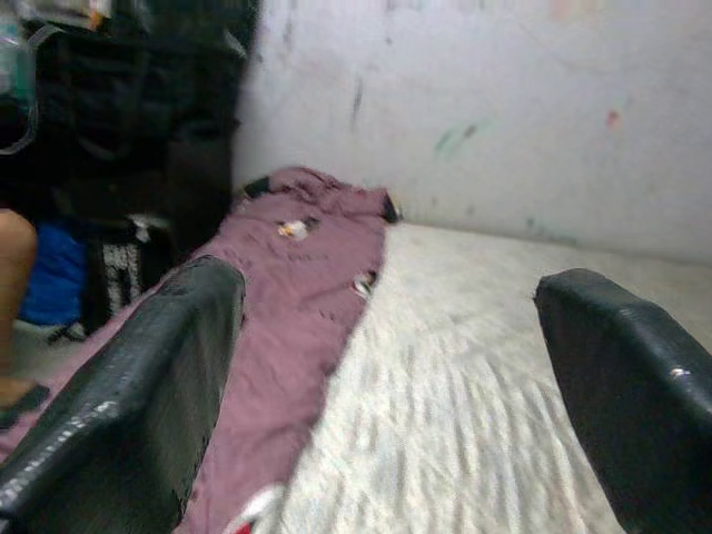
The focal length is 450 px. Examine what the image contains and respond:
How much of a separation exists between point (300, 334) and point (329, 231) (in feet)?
1.593

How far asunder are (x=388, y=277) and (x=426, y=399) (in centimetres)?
42.3

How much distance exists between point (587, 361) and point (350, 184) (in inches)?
55.63

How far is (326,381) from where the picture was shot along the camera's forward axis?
698mm

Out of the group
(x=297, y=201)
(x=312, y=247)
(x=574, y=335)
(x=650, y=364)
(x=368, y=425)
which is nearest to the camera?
(x=650, y=364)

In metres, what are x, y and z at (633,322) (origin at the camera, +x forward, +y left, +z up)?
(0.073, -0.044, -0.010)

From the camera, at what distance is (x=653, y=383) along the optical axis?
0.214 feet

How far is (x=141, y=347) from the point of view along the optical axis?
0.063 meters

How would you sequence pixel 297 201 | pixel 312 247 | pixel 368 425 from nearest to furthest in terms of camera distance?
pixel 368 425 → pixel 312 247 → pixel 297 201

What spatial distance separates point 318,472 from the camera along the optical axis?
55.1cm

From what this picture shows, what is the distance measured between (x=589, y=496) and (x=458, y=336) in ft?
1.159

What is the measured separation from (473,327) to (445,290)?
0.517ft

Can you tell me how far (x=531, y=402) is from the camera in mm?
712

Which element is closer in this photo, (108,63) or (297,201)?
(108,63)

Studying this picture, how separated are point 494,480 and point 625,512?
0.560 meters

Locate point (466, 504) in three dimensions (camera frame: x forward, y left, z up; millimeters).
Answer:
(530, -129, -286)

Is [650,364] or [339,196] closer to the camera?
[650,364]

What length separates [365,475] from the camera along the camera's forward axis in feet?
1.817

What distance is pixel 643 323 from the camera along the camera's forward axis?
0.072 meters

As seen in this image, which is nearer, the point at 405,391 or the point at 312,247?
the point at 405,391

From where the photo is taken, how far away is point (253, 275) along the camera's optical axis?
0.969 meters

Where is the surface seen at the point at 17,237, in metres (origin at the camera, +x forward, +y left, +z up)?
(0.946, 0.707, 0.047)

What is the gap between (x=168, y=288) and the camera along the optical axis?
78 mm
